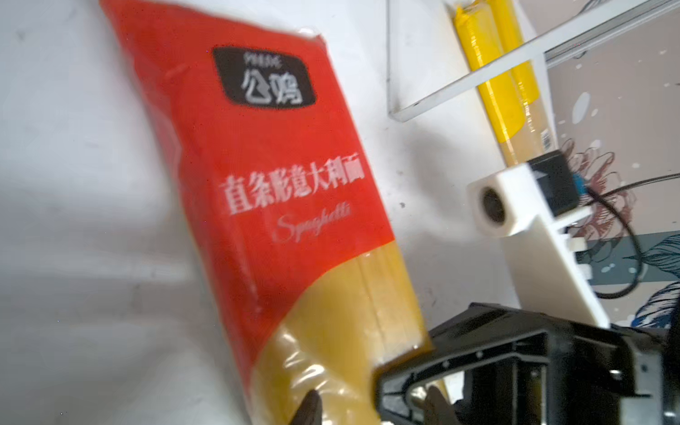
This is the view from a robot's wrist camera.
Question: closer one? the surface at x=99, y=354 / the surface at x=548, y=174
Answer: the surface at x=99, y=354

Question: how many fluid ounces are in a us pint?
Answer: there are 16 us fluid ounces in a us pint.

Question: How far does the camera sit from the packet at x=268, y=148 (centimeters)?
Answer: 12.6 centimetres

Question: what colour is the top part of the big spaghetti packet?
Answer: the top part of the spaghetti packet is red.

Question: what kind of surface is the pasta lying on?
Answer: it's lying on a plain white surface.

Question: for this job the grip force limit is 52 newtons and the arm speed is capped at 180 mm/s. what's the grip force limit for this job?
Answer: 52 newtons

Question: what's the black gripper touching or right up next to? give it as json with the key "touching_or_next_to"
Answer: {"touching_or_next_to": "spaghetti packet"}

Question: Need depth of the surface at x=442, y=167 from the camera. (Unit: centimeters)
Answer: 26.9 centimetres

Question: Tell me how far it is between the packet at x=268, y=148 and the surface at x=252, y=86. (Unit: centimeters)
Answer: 2.4 centimetres

